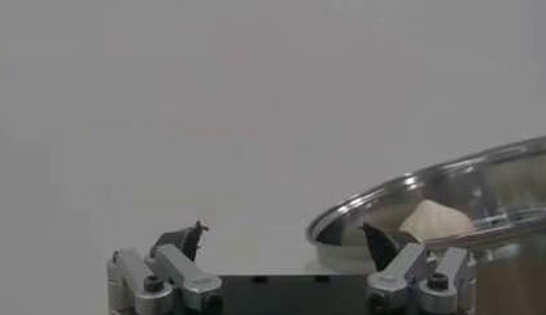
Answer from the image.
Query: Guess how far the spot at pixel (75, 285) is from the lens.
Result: 61.5 centimetres.
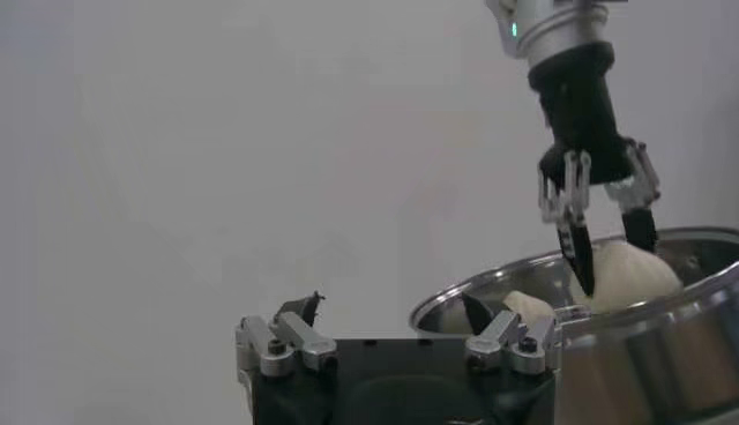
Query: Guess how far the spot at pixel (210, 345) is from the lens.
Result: 61.1 centimetres.
